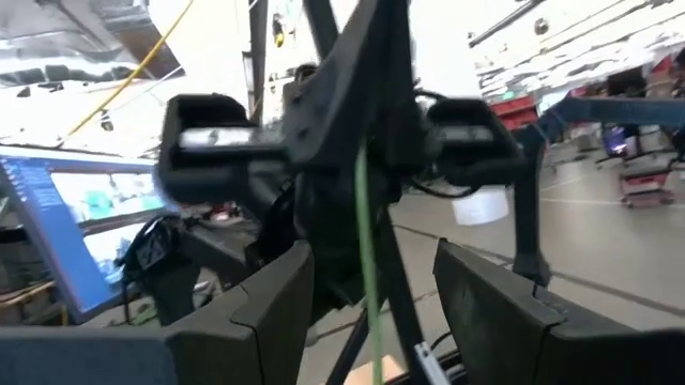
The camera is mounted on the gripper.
The actual distance between the surface at column 553, row 16 and the surface at column 452, row 26 is close to 1.89 meters.
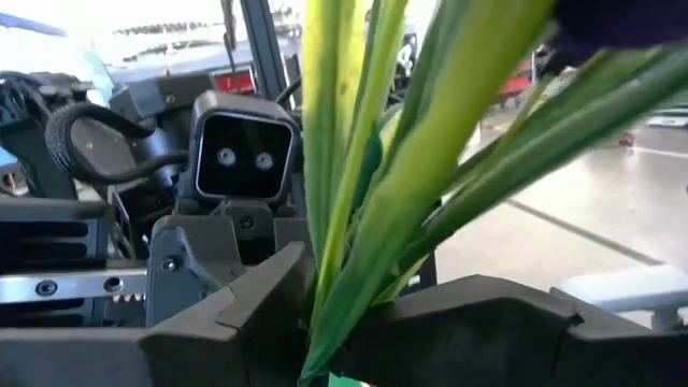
The actual distance between the surface at column 538, row 276 and the surface at column 664, row 274 is close to 1.03 meters.
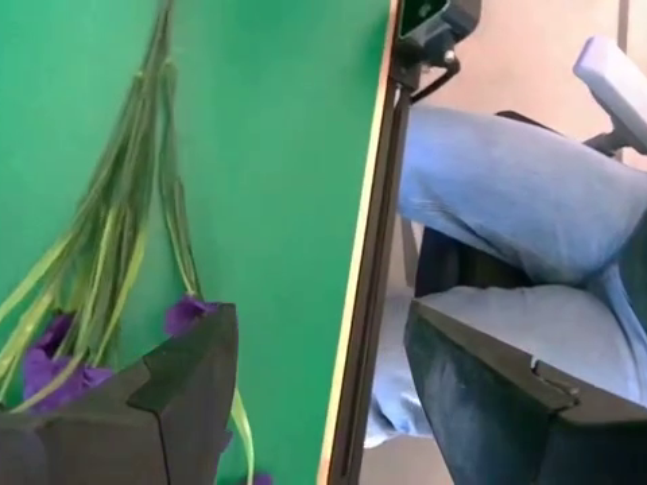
The actual distance between the surface at column 298, row 217 and the surface at column 570, row 104 is close to 1.70 meters.
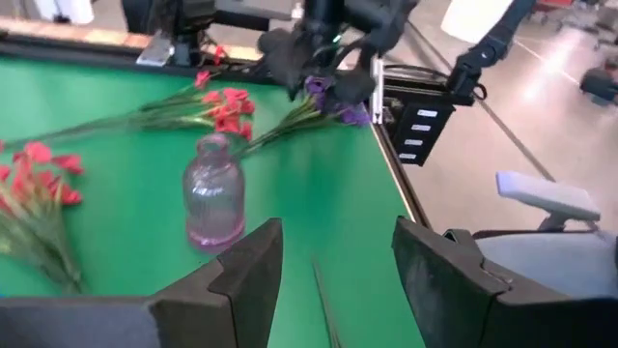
The actual distance between the surface at column 558, row 125 and the surface at column 558, row 67 is close to 1.65 meters.
